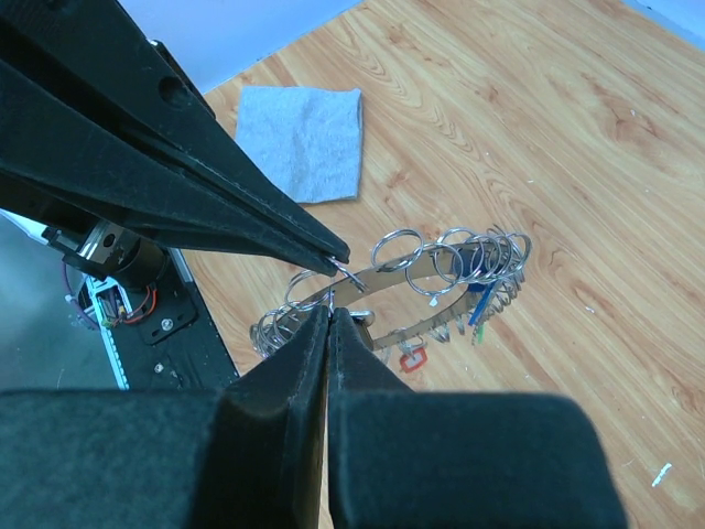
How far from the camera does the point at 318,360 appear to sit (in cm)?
9.6

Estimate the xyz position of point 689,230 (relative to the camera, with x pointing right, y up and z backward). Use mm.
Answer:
(368, 33, -459)

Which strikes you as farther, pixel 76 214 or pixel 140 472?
pixel 76 214

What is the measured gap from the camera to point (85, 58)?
0.331 feet

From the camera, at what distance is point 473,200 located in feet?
1.701

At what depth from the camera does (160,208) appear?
12.2 centimetres

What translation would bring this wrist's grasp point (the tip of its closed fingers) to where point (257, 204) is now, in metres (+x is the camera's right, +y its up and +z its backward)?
(-0.023, 0.038, 0.011)

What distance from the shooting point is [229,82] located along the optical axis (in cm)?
67.3

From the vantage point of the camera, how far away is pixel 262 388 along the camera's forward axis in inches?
3.13

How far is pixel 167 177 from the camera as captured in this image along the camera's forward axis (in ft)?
0.402

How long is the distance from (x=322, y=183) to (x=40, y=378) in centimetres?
42.1

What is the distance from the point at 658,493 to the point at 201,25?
2.654ft

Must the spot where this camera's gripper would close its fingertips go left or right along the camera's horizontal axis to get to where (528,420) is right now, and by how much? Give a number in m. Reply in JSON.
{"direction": "right", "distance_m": 0.020}

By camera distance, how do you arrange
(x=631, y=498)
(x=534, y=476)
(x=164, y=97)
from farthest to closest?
(x=631, y=498) → (x=164, y=97) → (x=534, y=476)

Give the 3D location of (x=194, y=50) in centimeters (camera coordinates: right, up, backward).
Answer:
(-24.9, 34.0, -68.3)

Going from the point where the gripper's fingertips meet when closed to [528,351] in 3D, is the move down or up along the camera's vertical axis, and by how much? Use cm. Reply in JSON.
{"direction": "down", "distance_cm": 7.2}

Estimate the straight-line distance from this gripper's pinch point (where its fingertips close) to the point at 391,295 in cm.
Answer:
34.2

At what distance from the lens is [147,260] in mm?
502

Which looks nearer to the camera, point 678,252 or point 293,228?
point 293,228

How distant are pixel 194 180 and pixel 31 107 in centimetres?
4.3

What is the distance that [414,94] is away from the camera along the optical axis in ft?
1.971

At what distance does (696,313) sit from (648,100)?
27.7 cm

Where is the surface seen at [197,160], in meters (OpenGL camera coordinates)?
(-0.045, 0.030, -0.126)

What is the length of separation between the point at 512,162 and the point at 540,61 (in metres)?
0.176

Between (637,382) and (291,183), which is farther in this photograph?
(291,183)

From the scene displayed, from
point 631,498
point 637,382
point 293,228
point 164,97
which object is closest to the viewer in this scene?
point 164,97
